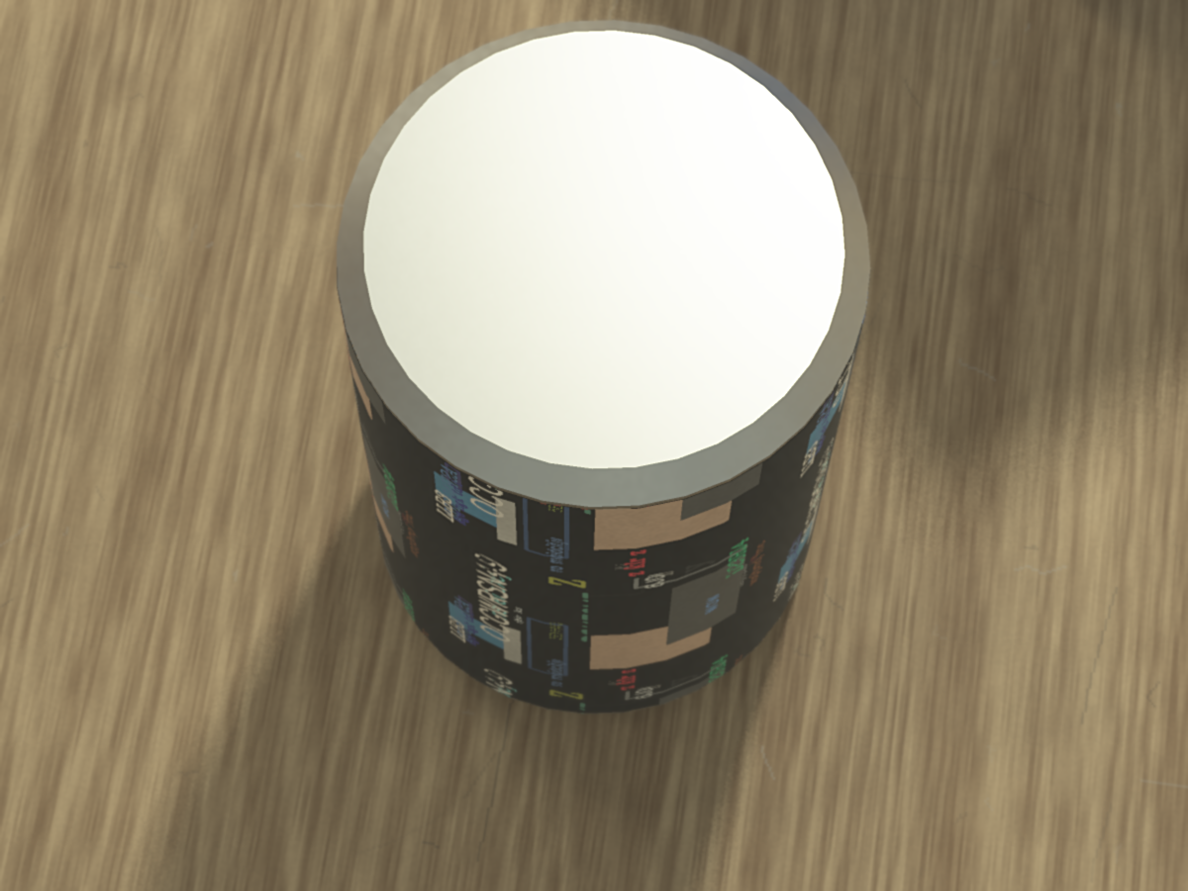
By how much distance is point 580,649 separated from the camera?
1.513 ft

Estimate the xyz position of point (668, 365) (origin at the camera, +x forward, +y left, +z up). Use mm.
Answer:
(403, -10, 11)

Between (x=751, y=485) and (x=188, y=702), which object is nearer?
(x=751, y=485)

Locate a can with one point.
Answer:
(600, 355)

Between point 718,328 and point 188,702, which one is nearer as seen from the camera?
point 718,328

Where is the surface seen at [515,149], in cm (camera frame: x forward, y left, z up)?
(41.4, 1.1, 4.1)

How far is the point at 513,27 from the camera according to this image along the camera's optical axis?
0.546 metres

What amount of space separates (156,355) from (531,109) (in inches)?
5.07

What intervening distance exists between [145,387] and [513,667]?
0.090 meters

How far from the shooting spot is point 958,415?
0.519 metres

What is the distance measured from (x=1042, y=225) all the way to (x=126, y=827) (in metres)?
0.192

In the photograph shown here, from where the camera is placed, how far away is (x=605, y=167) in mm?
414

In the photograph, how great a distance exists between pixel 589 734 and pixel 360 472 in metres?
0.061

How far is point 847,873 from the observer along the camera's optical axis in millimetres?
490

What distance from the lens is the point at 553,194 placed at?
412 mm

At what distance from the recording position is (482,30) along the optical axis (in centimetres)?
54.5

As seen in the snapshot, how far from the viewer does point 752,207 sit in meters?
0.412
